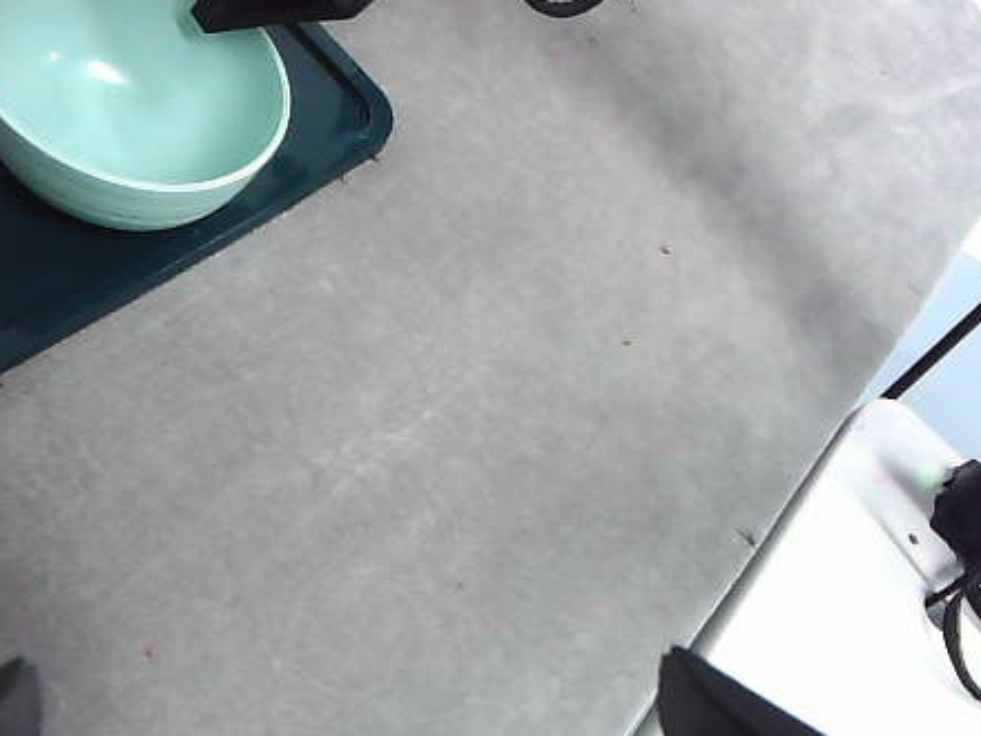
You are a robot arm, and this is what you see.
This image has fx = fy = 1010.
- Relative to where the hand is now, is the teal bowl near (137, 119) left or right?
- left
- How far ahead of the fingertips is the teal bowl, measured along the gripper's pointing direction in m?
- 0.344 m
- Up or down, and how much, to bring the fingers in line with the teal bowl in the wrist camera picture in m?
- up 0.047 m
